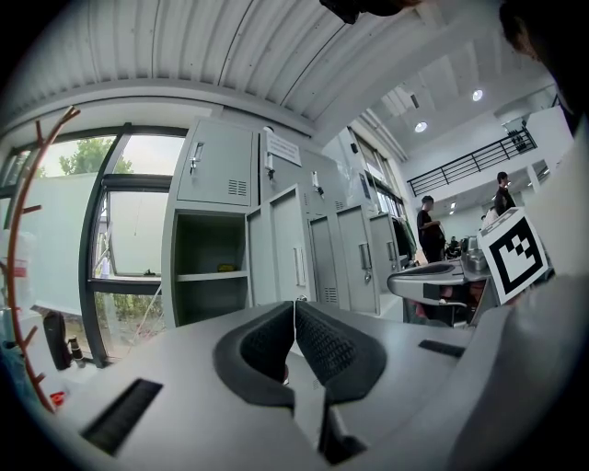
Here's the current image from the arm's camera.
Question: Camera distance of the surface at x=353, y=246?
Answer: approximately 51.1 cm

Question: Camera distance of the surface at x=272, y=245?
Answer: approximately 38.7 cm

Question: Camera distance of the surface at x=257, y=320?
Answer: approximately 7.4 cm

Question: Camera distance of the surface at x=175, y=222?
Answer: approximately 36.8 cm

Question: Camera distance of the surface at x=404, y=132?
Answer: approximately 370.7 cm

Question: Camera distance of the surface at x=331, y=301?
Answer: approximately 55.3 cm

